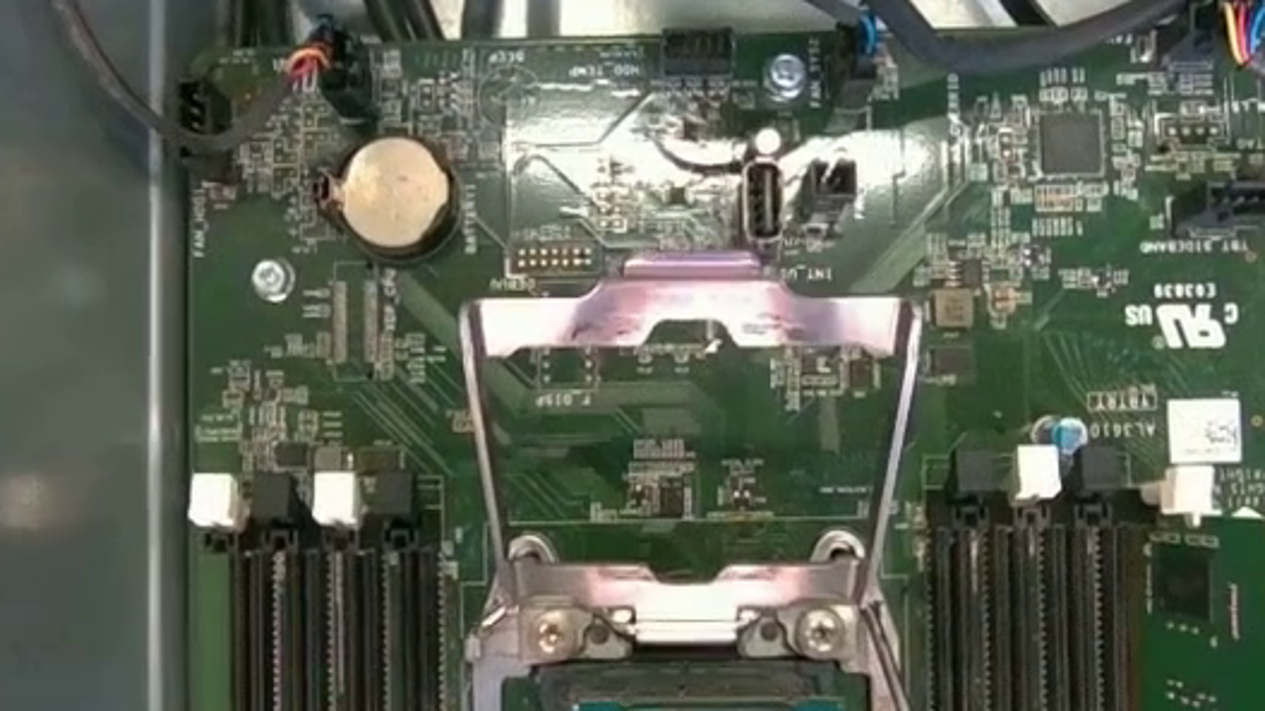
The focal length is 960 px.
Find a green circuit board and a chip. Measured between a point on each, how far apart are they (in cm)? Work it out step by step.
Green circuit board: pixel (1131, 239), depth: about 17.2 cm
Chip: pixel (1069, 133), depth: about 17.2 cm
Difference across the image: about 2.2 cm
Depth difference = 17.2 - 17.2 = 0.0 cm
Straight-line distance = sqrt(difference across the image^2 + depth difference^2) = sqrt(2.2^2 + 0.0^2) = 2.2 cm
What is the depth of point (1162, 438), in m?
0.170
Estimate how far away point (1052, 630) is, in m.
0.166
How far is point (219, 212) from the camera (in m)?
0.175
